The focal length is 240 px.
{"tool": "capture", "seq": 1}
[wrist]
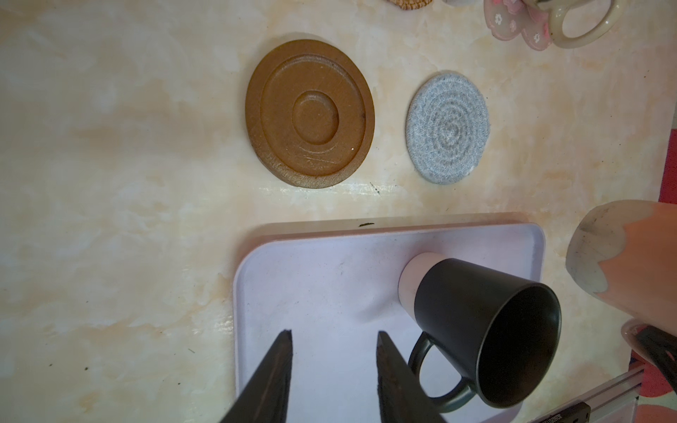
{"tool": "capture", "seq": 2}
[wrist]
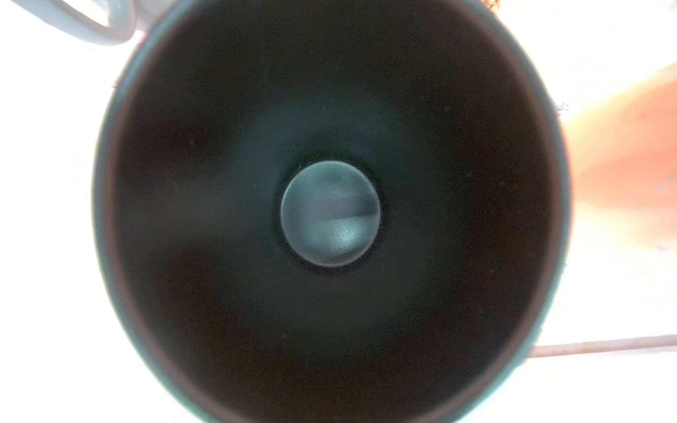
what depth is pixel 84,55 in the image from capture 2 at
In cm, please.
15.8
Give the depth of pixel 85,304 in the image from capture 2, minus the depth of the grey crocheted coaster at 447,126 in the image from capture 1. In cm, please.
-8.8
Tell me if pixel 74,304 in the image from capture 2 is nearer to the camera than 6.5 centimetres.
No
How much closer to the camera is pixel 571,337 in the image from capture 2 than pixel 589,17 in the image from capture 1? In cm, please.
15.5
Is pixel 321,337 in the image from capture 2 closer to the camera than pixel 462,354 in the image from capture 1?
Yes
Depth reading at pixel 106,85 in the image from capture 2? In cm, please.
15.8
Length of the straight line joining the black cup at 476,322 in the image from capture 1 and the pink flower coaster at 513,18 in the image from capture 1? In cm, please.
30.8
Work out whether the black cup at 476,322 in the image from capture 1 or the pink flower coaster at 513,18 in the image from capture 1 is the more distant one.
pink flower coaster
